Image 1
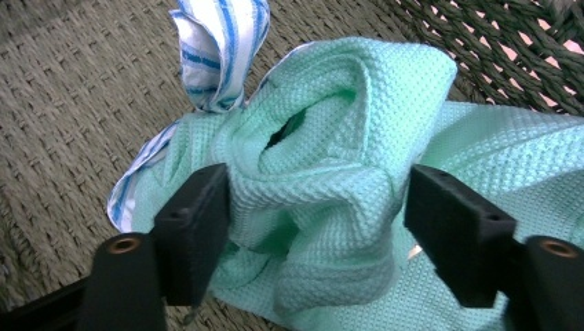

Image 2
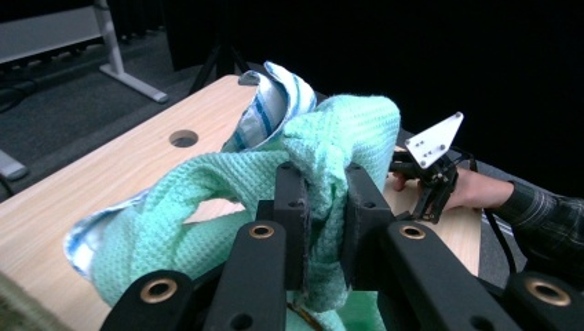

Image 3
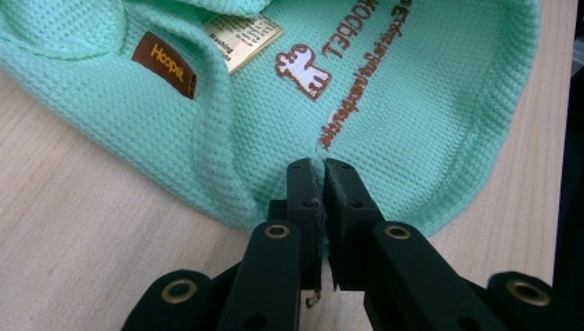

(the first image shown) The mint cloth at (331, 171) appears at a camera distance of 3.3 in.
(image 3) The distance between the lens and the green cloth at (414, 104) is 4.7 in.
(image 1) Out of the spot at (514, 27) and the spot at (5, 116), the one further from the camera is the spot at (5, 116).
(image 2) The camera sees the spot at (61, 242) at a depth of 14.4 in.
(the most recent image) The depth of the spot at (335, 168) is 3.6 in.
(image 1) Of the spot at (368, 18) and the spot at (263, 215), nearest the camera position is the spot at (263, 215).
